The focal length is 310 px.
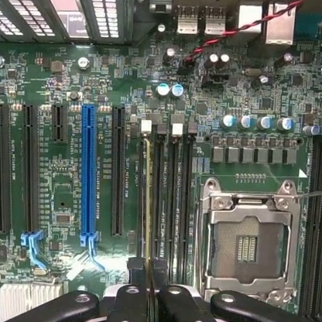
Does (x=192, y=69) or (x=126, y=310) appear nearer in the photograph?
(x=126, y=310)

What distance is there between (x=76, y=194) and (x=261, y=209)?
13.3 cm

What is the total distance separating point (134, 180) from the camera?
0.717ft

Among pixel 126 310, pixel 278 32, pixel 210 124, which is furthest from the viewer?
pixel 210 124

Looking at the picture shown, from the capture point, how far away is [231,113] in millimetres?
223

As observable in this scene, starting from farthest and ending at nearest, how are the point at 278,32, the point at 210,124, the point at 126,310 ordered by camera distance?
the point at 210,124 > the point at 278,32 > the point at 126,310

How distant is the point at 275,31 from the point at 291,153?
0.268ft

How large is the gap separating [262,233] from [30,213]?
169 mm

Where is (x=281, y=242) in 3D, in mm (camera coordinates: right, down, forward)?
(89, 61, 231)

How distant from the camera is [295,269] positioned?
23.6cm

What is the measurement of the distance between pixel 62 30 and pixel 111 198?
115 mm

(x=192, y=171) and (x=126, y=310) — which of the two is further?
(x=192, y=171)

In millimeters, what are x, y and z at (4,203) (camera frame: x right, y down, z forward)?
(-110, 30, 204)

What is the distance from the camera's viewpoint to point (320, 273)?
0.763 ft

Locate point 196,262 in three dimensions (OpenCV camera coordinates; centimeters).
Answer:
(2.6, 7.5, 22.6)

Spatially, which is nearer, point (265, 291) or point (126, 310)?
point (126, 310)

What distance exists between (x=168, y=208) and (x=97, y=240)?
0.056m

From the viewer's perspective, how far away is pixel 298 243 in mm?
235

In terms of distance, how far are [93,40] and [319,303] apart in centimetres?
25.2

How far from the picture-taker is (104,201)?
0.713 feet

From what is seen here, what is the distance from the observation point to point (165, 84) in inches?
8.23

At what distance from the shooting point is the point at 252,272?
0.753 ft

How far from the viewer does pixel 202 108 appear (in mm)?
219
